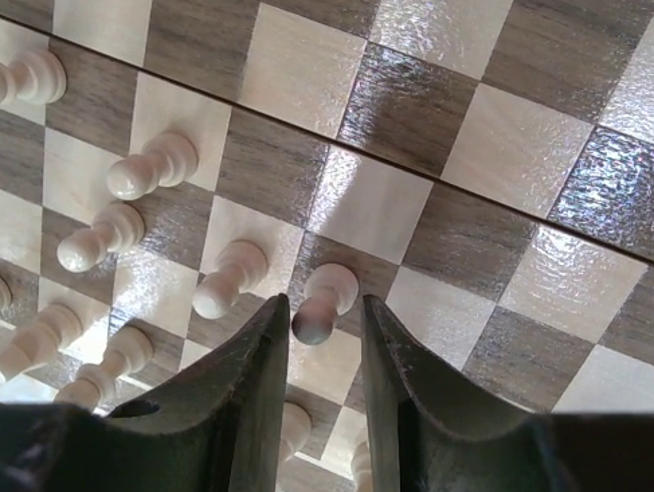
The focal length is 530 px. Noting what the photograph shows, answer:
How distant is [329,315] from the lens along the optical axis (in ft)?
0.47

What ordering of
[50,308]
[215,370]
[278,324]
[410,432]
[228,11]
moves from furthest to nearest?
[50,308] → [228,11] → [278,324] → [215,370] → [410,432]

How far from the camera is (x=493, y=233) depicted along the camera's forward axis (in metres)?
0.15

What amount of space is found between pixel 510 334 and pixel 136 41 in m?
0.14

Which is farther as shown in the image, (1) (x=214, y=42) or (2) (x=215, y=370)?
(1) (x=214, y=42)

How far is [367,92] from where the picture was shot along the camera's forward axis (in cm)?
14.0

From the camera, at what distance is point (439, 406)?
0.07m

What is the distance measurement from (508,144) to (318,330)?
0.229 feet

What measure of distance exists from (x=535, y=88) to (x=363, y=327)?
0.07 m

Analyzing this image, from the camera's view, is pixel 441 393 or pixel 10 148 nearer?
pixel 441 393

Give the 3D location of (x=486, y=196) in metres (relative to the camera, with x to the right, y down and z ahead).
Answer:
(0.044, -0.013, 0.143)

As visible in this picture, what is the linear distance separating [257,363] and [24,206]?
0.14 meters

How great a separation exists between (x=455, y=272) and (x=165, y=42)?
0.11m

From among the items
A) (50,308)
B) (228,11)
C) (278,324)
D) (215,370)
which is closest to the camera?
(215,370)

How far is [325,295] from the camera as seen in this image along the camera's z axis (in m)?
0.15

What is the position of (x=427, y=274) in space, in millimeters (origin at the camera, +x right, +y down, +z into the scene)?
(30, 9, 156)

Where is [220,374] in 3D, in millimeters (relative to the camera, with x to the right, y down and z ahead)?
(-18, 22, 89)

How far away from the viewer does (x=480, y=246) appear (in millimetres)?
149

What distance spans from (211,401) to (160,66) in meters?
0.11

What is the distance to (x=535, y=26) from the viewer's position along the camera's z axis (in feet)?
0.41

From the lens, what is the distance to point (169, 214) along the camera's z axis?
0.17 m

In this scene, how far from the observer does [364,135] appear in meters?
0.14

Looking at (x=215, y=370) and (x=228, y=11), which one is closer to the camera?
(x=215, y=370)
